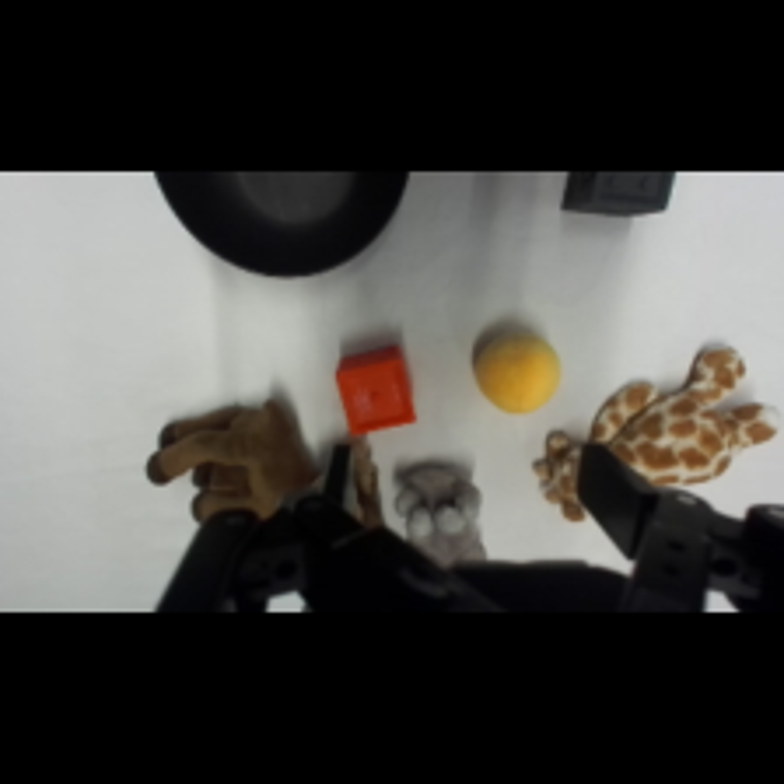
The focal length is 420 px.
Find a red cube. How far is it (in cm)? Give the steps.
Location: (376, 386)
Endpoints: (340, 398), (408, 381)
Span in pixels = √((408 − 340)² + (398 − 381)²) = 70 px
True span ≈ 5.7 cm
Distance from the camera = focal length × true span / span in pixels = 420 × 5.7 / 70 = 34.2 cm
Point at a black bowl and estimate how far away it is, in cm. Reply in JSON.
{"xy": [281, 218], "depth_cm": 35.2}
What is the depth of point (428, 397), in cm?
40.2
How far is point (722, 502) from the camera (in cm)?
44.0
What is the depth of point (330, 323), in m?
0.380
